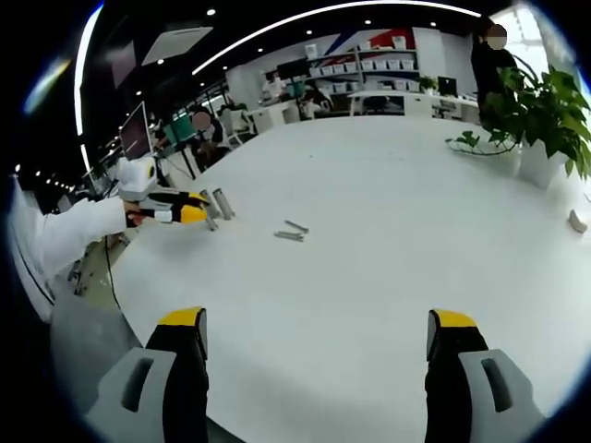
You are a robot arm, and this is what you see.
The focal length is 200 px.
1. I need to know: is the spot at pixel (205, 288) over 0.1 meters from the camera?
Yep.
